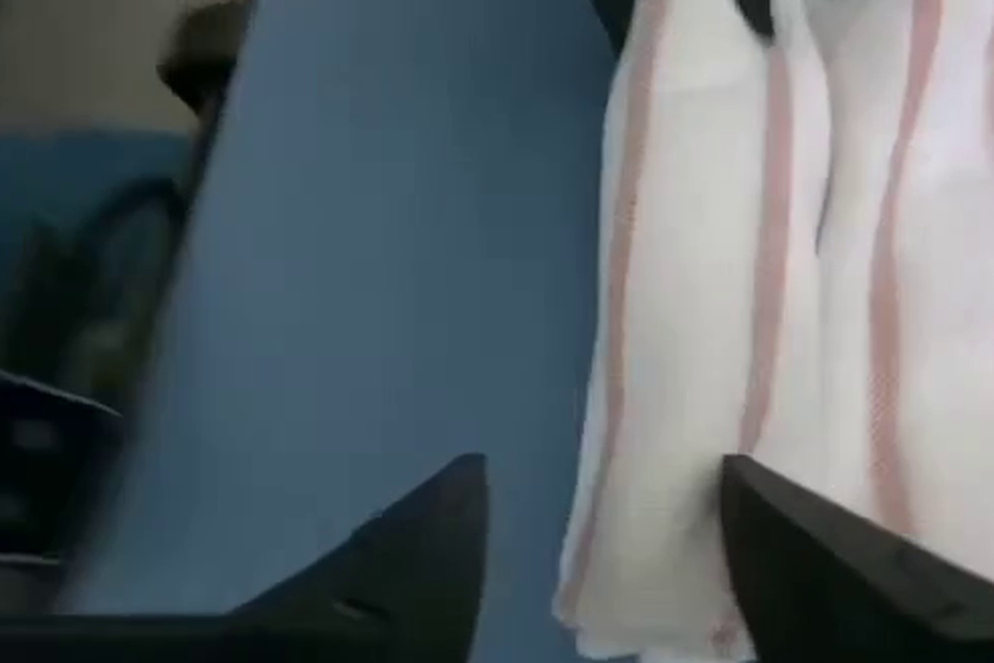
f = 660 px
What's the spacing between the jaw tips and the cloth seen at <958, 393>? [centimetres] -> 7.6 centimetres.
